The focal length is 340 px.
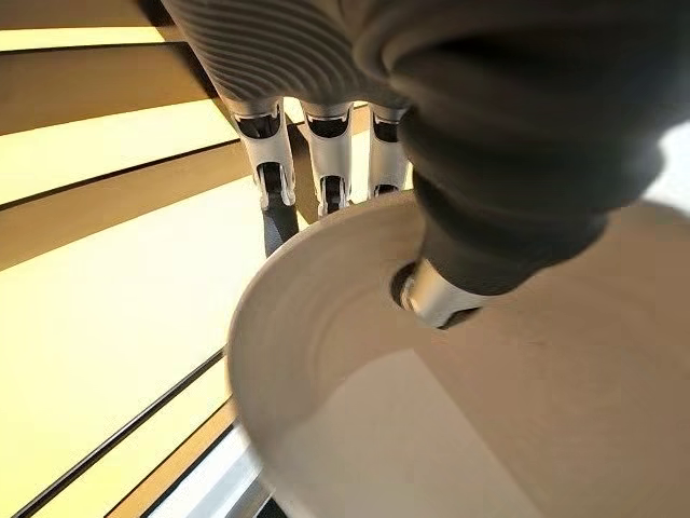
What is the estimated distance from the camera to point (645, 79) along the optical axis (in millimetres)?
42

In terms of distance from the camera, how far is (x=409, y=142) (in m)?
0.07

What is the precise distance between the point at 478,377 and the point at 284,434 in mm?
89

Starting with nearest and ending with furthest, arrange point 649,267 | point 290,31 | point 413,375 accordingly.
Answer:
1. point 290,31
2. point 649,267
3. point 413,375

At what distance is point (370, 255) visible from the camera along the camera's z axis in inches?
4.99

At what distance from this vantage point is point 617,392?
0.13 meters

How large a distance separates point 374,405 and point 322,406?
0.080 feet

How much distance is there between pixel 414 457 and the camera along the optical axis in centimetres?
15.3

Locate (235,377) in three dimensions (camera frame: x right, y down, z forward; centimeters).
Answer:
(-4.2, 3.6, 12.3)

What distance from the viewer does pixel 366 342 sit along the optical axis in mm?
160

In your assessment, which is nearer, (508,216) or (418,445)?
(508,216)

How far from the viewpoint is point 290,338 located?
14.1cm

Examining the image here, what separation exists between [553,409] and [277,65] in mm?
158

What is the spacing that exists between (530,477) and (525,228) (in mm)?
126

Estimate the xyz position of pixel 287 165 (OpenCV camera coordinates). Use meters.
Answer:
(-0.027, -0.046, 0.139)

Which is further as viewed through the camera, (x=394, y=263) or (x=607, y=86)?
(x=394, y=263)

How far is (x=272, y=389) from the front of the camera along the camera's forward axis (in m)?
0.14
